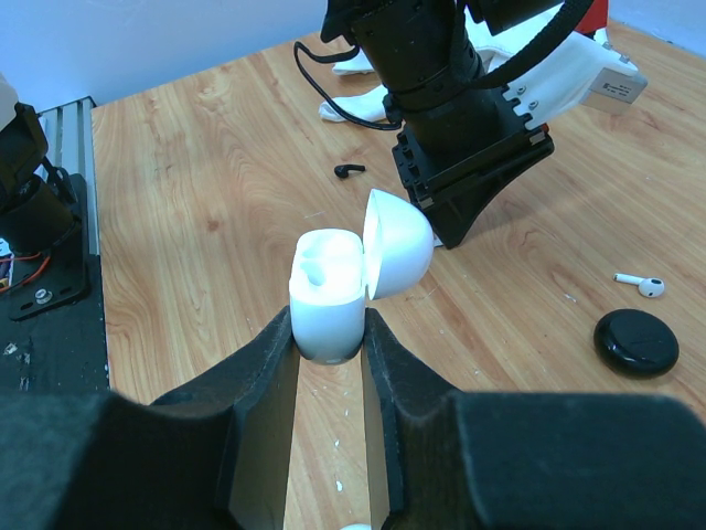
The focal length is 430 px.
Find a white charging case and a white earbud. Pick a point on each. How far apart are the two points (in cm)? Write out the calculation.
White charging case: pixel (337, 265), depth ≈ 11.5 cm
White earbud: pixel (651, 287), depth ≈ 31.6 cm
Difference across the image ≈ 22.9 cm
Depth difference = 31.6 - 11.5 = 20.1 cm
Distance = sqrt(difference across the image^2 + depth difference^2) = sqrt(22.9^2 + 20.1^2) = 30.5 cm
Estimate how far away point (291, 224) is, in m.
0.42
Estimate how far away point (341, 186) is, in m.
0.45
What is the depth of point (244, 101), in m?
0.58
